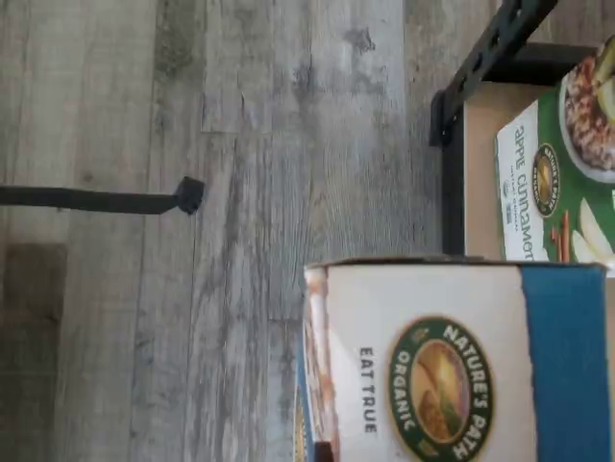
[request] What's the range from the camera to the spot at pixel [302, 88]? Roughly is fine.
[reply] 57 centimetres
[request] Find the depth of the spot at pixel [96, 166]. Roughly is fine.
[reply] 55 centimetres
[request] which is deeper the spot at pixel [565, 64] or the spot at pixel [381, 95]
[reply] The spot at pixel [381, 95]
[request] Depth to the spot at pixel [273, 225], please. Roughly is fine.
[reply] 54 centimetres
[request] How far is the spot at pixel [315, 80] from where the picture was taken? Roughly is fine.
[reply] 57 centimetres
[request] How far away from the viewer does the spot at pixel [14, 266] sit? Roughly is fine.
[reply] 53 centimetres
